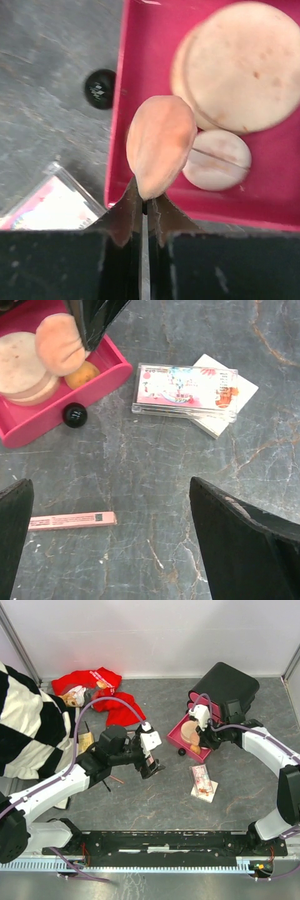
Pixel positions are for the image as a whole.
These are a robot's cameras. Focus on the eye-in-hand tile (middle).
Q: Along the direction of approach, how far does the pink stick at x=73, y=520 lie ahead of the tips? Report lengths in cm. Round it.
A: 5 cm
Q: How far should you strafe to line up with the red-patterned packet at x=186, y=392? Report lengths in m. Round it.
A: right by 0.08 m
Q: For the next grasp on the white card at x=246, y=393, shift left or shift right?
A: right
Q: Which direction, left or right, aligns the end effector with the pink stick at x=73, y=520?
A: left
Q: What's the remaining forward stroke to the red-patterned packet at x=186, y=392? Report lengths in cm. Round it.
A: 17 cm
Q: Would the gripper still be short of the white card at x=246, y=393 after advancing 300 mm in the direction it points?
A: no
